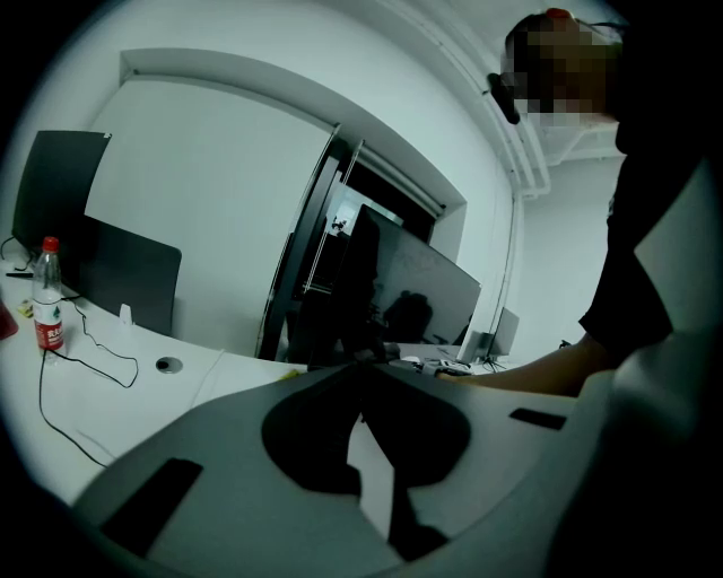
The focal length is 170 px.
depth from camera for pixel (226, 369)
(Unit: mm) 340
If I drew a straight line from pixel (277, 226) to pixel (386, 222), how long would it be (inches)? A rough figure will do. 18
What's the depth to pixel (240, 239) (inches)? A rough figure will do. 21
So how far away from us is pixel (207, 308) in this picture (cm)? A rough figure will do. 50
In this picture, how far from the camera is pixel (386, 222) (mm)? 343
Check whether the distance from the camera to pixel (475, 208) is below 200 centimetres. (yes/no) Yes.
